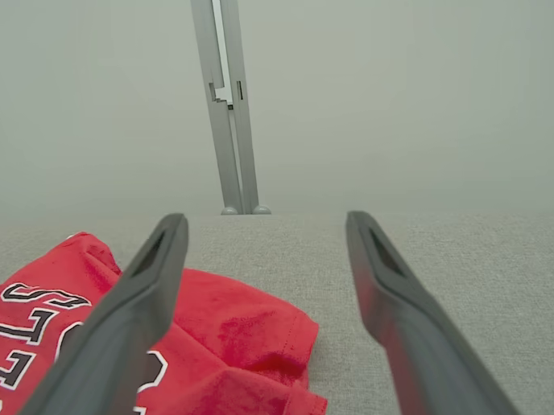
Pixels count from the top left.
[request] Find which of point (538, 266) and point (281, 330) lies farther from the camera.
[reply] point (538, 266)
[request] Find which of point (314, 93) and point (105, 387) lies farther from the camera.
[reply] point (314, 93)
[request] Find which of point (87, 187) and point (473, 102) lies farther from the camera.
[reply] point (87, 187)
